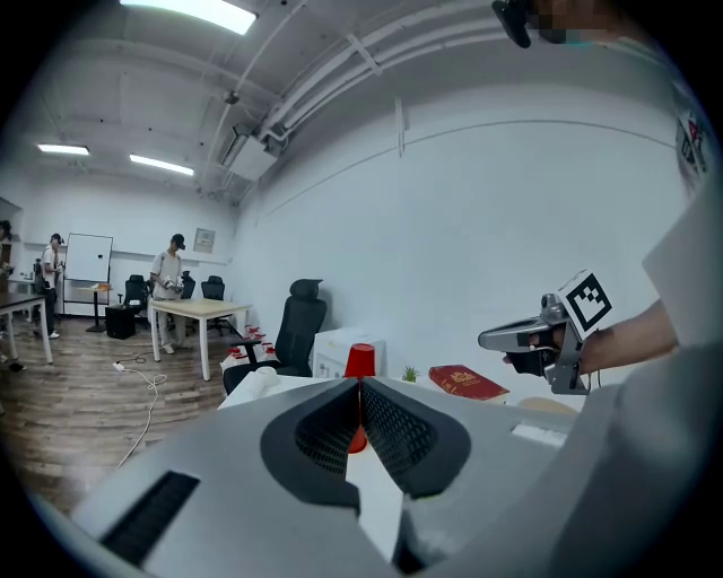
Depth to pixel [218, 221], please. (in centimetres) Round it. ~329 cm.
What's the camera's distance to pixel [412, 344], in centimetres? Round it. ~91 cm.
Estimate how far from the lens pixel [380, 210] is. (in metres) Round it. ~1.09 m.
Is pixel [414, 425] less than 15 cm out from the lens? Yes.
